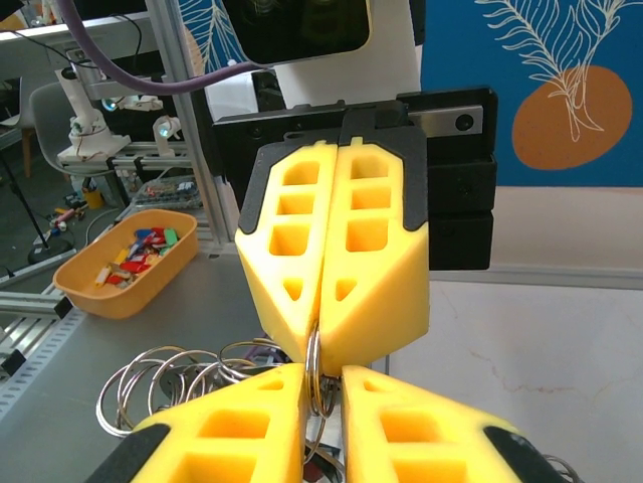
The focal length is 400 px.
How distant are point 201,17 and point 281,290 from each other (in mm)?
624

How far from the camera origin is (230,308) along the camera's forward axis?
65.8 centimetres

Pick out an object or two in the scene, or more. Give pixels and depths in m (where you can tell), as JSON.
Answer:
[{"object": "keyring", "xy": [314, 367]}, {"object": "grey bench", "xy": [45, 367], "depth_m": 0.586}, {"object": "orange tray", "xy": [111, 300], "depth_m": 0.612}]

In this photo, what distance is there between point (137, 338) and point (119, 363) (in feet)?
0.157

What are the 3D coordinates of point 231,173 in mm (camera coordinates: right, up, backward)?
(-34, 26, -153)

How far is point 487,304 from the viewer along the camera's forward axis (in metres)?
0.625

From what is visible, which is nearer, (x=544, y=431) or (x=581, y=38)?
(x=544, y=431)

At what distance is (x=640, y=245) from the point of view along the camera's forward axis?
0.700 meters

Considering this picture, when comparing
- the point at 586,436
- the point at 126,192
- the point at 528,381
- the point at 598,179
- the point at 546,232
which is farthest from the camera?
the point at 126,192

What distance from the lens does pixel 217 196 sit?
0.756m

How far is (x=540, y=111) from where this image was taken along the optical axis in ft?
1.916

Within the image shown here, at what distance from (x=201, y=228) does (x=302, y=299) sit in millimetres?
798

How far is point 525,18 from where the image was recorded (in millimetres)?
519

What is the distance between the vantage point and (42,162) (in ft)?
10.957

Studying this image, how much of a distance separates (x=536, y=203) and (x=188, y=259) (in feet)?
2.090

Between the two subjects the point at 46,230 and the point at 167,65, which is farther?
the point at 46,230

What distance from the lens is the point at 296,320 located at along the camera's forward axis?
8.6 cm

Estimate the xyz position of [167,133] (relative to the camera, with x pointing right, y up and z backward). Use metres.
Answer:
(-0.423, 0.300, -1.093)
